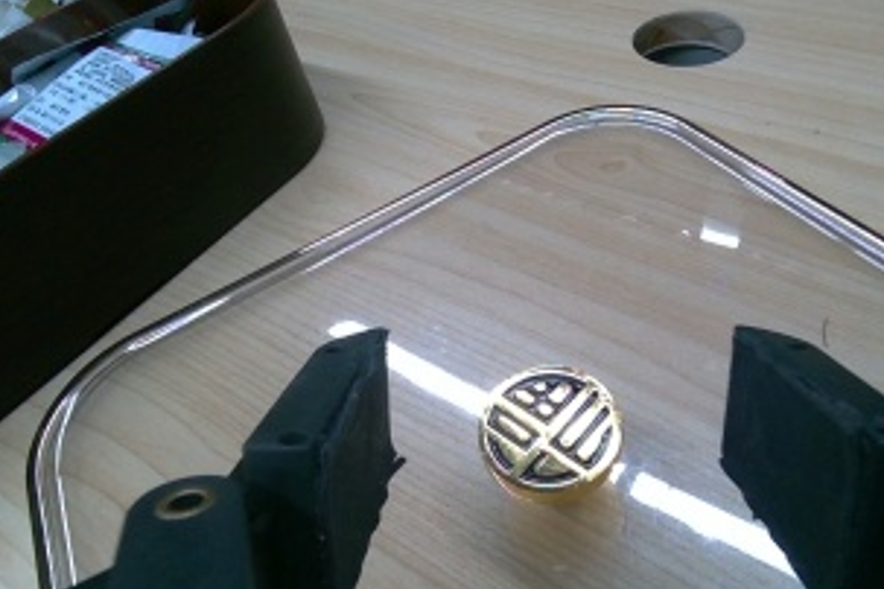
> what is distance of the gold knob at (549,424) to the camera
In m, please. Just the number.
0.144
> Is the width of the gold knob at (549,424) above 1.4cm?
yes
